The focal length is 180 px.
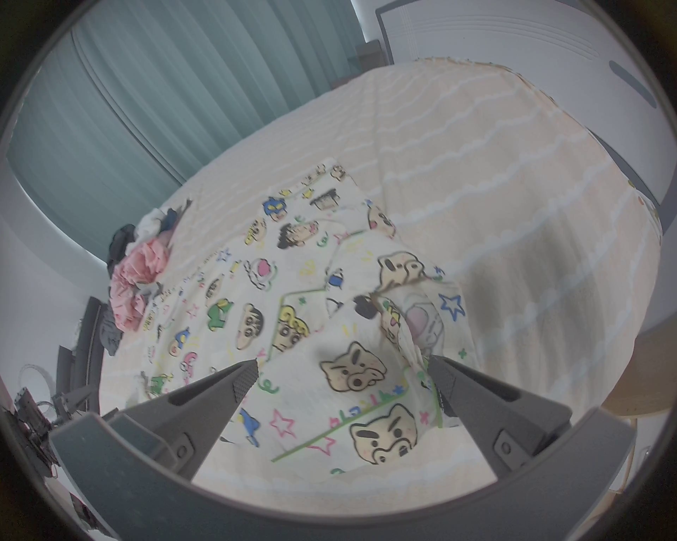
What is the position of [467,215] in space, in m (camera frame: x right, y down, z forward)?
(0.148, -0.063, 0.177)

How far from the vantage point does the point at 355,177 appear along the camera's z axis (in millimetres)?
277

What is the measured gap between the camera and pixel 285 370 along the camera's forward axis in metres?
0.139

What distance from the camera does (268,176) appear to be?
1.298 feet

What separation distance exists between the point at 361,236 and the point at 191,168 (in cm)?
167.2

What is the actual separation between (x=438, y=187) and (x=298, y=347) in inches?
9.84

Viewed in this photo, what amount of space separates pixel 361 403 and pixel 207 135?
1672 millimetres

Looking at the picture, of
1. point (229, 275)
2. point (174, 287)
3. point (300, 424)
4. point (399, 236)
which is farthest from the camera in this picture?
point (174, 287)

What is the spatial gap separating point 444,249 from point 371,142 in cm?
28.0

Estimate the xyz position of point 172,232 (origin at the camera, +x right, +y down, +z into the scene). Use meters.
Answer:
(-0.591, -0.136, 0.507)

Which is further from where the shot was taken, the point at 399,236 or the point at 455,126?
the point at 455,126

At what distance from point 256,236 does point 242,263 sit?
0.162 feet

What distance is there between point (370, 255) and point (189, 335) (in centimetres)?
28.5

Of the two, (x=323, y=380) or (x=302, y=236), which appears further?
(x=302, y=236)

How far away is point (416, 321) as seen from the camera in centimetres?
12.8

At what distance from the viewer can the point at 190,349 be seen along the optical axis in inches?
7.93

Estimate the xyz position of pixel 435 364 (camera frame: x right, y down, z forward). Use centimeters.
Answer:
(5.4, 5.2, 8.7)

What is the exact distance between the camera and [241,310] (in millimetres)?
208

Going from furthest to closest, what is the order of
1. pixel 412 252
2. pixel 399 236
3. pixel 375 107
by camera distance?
pixel 375 107 > pixel 399 236 > pixel 412 252

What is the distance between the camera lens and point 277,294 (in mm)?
199

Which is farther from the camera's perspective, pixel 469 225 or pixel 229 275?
pixel 229 275

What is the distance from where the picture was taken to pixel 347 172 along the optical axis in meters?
0.271

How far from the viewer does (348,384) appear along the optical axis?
0.405 ft
